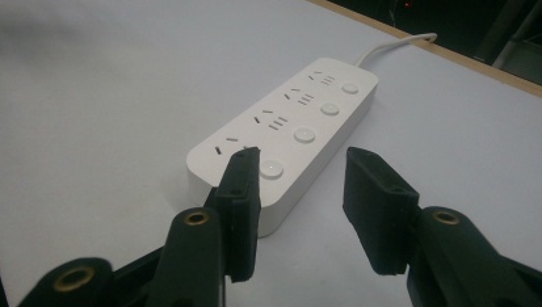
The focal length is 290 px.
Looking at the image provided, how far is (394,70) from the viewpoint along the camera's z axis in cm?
36.2

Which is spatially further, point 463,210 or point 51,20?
point 51,20

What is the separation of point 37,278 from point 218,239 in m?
0.146

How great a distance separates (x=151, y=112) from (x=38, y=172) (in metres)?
0.094

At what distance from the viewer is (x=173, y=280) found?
0.050 m

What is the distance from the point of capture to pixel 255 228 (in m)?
0.081

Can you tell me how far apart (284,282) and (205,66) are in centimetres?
25.0

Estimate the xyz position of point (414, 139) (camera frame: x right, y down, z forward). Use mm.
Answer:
(133, -13, 263)

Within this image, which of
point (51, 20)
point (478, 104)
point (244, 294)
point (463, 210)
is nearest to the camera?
point (244, 294)

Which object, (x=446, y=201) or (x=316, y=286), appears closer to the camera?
(x=316, y=286)

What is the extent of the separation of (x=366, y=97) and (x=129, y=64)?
9.83 inches

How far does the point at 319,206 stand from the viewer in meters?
0.198

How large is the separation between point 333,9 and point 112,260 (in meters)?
0.543

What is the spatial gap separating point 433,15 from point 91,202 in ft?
6.848

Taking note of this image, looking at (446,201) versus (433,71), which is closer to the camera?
(446,201)

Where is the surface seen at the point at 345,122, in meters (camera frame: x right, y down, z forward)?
(0.058, -0.024, 0.223)

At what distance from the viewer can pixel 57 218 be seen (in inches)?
6.75

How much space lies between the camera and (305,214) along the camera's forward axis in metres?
0.192

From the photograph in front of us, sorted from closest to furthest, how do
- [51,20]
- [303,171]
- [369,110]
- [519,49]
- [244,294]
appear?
[244,294] < [303,171] < [369,110] < [51,20] < [519,49]

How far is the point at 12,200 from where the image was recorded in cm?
17.8

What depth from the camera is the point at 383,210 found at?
73 mm

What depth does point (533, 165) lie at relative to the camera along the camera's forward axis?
0.837 ft

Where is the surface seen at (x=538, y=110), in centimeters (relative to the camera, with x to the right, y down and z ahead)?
(30.9, -4.9, 32.7)
